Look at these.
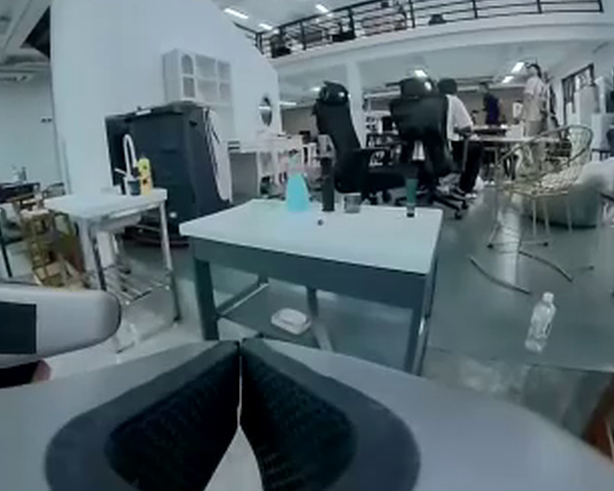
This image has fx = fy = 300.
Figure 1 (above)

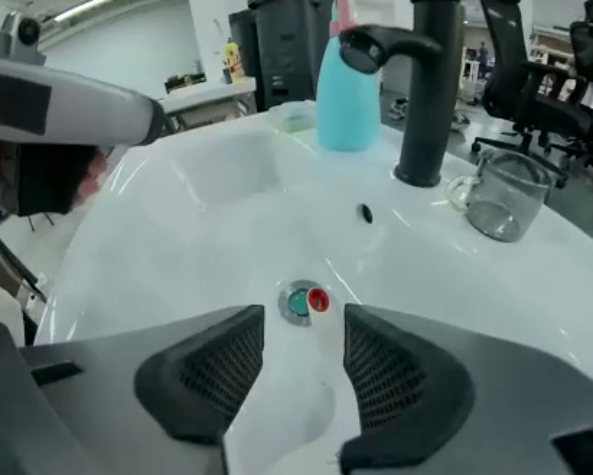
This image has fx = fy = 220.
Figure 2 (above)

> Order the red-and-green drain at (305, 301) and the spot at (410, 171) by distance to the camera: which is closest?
the spot at (410, 171)
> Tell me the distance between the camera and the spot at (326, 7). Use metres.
0.87 m
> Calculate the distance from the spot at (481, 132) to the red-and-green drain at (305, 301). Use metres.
1.97 m
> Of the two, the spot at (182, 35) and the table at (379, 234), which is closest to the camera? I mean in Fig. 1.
the table at (379, 234)
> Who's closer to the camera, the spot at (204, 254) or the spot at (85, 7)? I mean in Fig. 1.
the spot at (204, 254)
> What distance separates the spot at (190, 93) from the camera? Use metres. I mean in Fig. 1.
3.06 m
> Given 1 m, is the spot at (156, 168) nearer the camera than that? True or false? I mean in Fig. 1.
false
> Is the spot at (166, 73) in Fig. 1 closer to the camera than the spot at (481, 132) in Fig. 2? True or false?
false
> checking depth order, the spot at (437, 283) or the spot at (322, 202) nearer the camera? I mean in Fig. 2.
the spot at (437, 283)
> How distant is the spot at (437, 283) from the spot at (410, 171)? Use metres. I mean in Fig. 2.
0.10 m
